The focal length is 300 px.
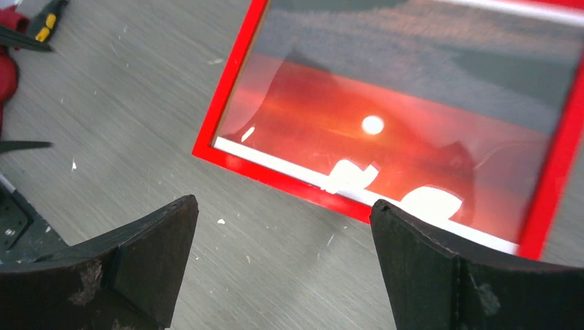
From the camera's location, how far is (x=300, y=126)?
0.410 metres

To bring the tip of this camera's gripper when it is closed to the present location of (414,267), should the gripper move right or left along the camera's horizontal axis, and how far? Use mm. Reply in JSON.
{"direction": "right", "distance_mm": 45}

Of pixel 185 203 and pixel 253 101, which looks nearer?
pixel 185 203

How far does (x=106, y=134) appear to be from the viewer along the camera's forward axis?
18.94 inches

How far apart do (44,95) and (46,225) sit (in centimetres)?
22.8

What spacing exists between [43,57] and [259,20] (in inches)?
16.10

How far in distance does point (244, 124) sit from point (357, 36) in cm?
19.8

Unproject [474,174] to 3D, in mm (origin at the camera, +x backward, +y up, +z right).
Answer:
(-357, -7, 225)

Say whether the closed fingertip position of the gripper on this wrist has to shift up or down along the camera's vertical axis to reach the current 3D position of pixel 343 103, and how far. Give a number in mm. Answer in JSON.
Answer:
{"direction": "up", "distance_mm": 106}

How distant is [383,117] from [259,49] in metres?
0.204

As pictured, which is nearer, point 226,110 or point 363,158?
point 363,158

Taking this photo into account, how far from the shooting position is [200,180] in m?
0.435

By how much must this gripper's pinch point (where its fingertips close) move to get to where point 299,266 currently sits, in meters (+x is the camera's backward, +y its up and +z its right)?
(-0.239, -0.110, 0.018)

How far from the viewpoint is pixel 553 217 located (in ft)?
1.086

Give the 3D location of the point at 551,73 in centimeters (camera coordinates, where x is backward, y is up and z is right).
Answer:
(-35.3, 11.4, 31.4)

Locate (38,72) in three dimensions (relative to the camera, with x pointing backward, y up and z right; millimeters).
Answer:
(-530, 173, -449)

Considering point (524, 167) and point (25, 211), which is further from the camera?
point (25, 211)

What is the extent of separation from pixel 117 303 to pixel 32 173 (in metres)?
0.576

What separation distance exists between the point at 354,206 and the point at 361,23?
9.95 inches

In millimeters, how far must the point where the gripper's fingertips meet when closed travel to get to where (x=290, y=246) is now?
259

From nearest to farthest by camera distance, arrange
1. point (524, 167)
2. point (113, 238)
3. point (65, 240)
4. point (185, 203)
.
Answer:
point (113, 238) < point (185, 203) < point (524, 167) < point (65, 240)

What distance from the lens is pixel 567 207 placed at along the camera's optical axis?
333 millimetres

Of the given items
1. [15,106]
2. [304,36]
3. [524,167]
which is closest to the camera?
[524,167]

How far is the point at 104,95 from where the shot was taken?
492 millimetres

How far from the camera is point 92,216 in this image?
1.533ft

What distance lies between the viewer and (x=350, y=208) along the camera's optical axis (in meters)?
0.377

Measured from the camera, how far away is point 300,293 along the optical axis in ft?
1.261
